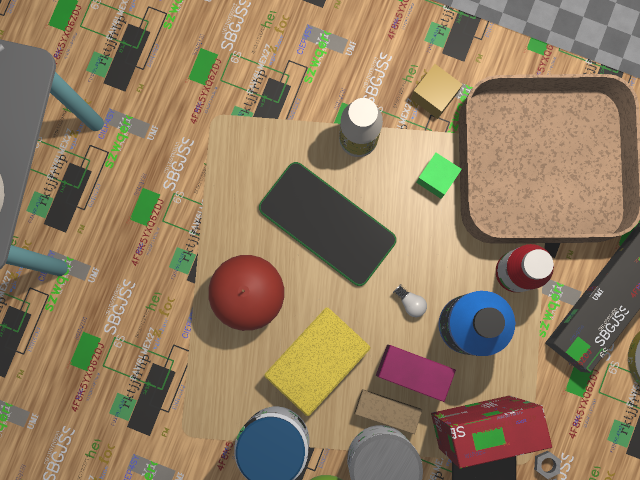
camera proximity the spot at pixel x=487, y=206 vs the box near x=491, y=430: The box near x=491, y=430.
the block near x=415, y=373 to the sponge near x=317, y=361 straight line: 11 centimeters.
the sponge near x=317, y=361 depth value: 108 centimeters.
the block near x=415, y=373 depth: 105 centimeters.
